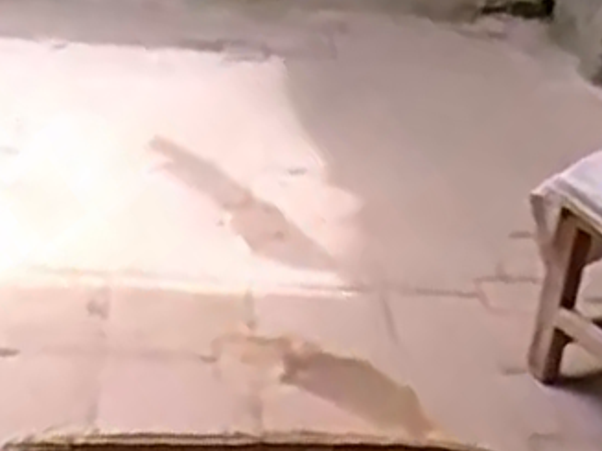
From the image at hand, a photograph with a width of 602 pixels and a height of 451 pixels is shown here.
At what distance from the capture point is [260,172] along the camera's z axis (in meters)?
2.292

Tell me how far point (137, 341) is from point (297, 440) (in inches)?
19.07

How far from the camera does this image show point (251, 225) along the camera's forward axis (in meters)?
2.076

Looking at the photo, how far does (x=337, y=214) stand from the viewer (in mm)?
2359

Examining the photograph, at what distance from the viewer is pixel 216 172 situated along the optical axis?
214.1cm

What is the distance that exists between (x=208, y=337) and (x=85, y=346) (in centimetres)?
17.4

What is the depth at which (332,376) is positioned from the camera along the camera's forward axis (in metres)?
1.691

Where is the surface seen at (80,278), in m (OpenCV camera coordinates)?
(-0.334, 0.081, 1.864)

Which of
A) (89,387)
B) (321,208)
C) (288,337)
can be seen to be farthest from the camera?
(321,208)

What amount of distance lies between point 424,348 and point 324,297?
20.2 centimetres

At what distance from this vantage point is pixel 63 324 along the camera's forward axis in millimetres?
1723

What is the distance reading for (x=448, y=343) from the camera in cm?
181.8

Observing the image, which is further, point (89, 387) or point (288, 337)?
point (288, 337)

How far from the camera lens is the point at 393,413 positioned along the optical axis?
1.595 meters

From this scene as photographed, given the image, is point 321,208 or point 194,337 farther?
point 321,208

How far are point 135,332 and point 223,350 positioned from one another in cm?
12.7

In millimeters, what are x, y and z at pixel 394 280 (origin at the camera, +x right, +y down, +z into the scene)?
(155, 91, 1983)

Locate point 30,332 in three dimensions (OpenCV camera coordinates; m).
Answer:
(-0.372, 0.148, 1.700)

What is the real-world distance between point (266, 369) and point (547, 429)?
403 millimetres

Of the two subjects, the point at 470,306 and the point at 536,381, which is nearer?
the point at 536,381

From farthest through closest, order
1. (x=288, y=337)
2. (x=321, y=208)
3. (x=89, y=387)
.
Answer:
(x=321, y=208) → (x=288, y=337) → (x=89, y=387)

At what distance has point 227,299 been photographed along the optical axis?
1852 mm

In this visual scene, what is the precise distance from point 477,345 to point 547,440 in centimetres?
30.5
